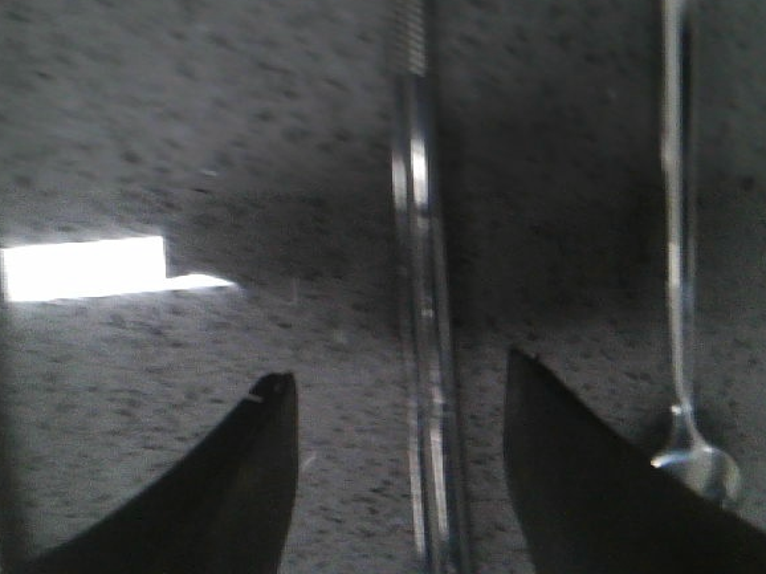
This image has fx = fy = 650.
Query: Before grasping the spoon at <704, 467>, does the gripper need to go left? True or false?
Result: False.
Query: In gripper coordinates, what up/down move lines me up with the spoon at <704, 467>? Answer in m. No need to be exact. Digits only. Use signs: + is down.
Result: 0.05
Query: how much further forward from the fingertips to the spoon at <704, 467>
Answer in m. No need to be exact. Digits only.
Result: 0.05
